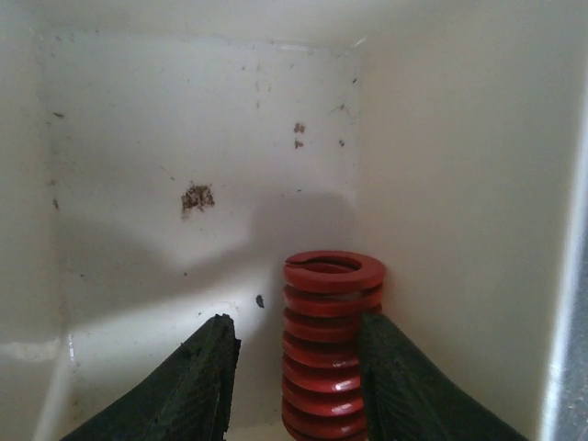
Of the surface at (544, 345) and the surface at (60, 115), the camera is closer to the surface at (544, 345).
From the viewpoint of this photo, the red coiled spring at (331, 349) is 0.093 m away.
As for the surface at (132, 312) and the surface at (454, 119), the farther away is the surface at (132, 312).
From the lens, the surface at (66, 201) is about 0.098 m away.
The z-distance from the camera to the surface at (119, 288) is 0.105 m.
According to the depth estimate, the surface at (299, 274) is 0.098 m from the camera.
